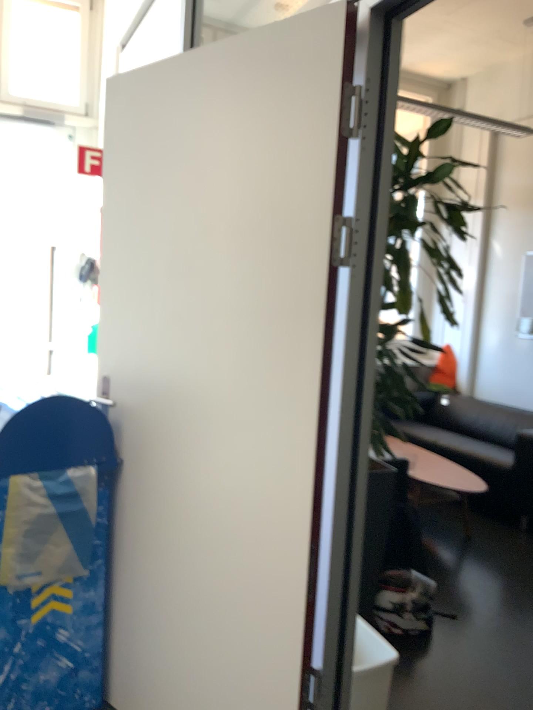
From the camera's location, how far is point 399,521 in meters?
2.75

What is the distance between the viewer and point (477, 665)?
241 centimetres

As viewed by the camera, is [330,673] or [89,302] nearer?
[330,673]

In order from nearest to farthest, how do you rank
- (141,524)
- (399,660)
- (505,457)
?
1. (141,524)
2. (399,660)
3. (505,457)

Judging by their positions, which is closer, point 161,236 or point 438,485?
point 161,236

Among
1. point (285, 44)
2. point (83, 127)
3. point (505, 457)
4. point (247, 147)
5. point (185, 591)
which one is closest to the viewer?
point (285, 44)

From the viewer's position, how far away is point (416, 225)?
223cm

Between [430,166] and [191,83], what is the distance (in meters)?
1.08

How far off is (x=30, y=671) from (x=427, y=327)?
5.96ft

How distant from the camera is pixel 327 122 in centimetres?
140

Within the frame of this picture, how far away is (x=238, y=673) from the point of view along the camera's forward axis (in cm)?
163

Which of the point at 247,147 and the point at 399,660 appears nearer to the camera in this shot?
the point at 247,147

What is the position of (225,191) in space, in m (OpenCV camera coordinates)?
(-0.12, -0.44, 1.62)

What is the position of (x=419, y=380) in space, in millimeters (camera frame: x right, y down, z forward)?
(592, 106, 2348)

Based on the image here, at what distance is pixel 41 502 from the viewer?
5.88 feet

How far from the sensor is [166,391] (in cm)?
180

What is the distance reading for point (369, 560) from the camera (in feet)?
8.24

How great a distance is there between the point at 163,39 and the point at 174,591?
271 centimetres

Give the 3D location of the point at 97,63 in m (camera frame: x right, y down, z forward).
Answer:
(-1.25, -2.13, 4.41)

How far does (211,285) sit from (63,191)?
10.8 ft

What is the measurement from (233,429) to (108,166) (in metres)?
0.99

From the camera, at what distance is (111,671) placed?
201 centimetres

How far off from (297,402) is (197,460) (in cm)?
41
